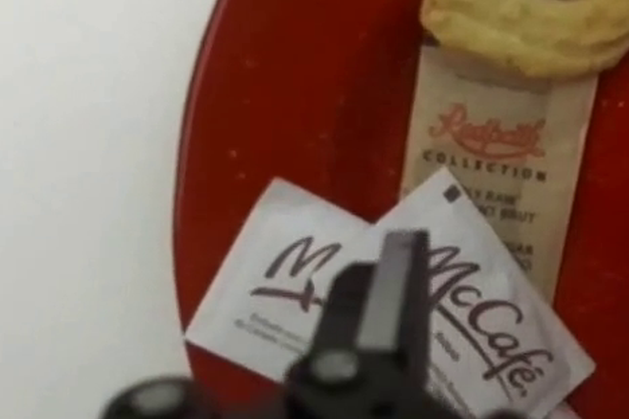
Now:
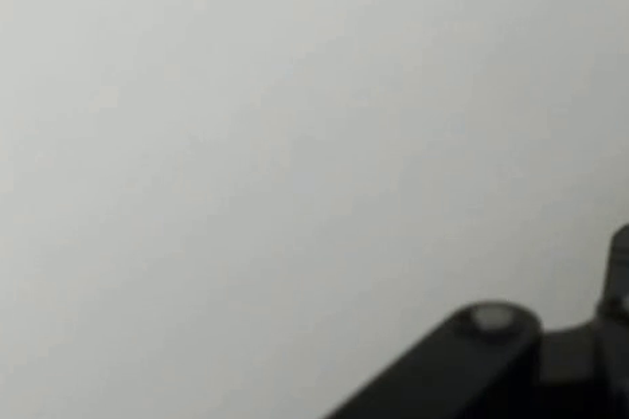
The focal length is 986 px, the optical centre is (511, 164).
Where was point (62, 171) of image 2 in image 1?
out of view
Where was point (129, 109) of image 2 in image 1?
out of view
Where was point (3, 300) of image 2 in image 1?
out of view
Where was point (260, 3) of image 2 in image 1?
out of view
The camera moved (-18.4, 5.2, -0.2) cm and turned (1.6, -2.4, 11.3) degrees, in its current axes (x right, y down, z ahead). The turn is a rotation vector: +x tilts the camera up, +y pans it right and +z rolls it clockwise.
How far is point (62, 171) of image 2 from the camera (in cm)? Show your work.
Match in image 1: out of view, so can't triangulate
Depth by eye: about 27.4 cm
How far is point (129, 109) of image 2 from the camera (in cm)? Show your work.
Match in image 1: out of view, so can't triangulate
Depth by eye: about 27.1 cm
